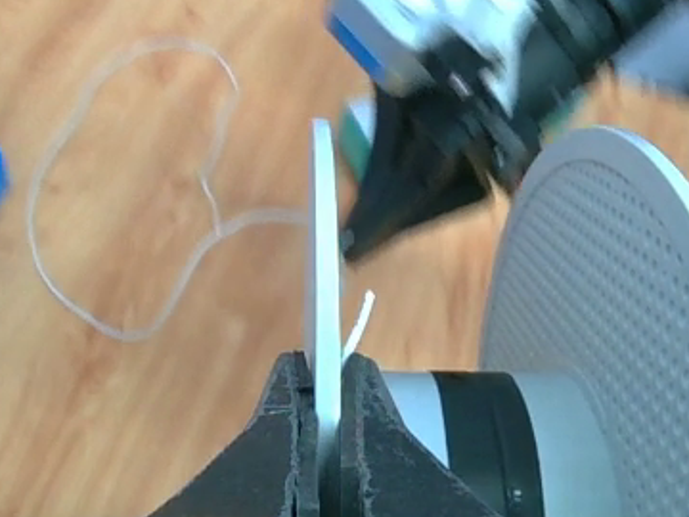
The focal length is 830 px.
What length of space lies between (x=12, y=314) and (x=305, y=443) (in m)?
0.44

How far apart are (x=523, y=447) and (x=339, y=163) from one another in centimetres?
45.5

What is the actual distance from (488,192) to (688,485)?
0.28m

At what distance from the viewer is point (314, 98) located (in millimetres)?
646

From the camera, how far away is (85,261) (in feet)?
1.74

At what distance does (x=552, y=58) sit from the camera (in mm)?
345

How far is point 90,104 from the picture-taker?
0.60 metres

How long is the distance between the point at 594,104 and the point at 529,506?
0.60 m

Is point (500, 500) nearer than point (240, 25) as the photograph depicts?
Yes

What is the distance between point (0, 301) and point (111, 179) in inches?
4.53

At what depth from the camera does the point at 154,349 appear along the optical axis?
50.8cm

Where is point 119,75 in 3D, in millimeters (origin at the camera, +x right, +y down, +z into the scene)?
(-168, -136, 617)

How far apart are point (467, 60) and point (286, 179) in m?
0.32

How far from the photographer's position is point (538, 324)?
0.21 m

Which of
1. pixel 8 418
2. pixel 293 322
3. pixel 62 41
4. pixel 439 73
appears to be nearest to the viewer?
pixel 439 73

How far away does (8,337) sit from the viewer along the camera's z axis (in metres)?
0.49

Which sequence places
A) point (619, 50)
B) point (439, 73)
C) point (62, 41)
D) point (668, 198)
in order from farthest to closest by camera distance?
point (62, 41) > point (619, 50) > point (439, 73) > point (668, 198)

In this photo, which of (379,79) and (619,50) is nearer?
(379,79)

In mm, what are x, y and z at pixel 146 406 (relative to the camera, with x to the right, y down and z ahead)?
(-117, 88, 487)

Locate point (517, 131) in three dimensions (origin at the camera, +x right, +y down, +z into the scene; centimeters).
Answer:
(6.9, -5.1, 33.3)

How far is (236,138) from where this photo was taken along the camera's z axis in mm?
609

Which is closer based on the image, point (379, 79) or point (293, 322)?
point (379, 79)

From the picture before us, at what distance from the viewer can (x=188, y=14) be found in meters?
0.67
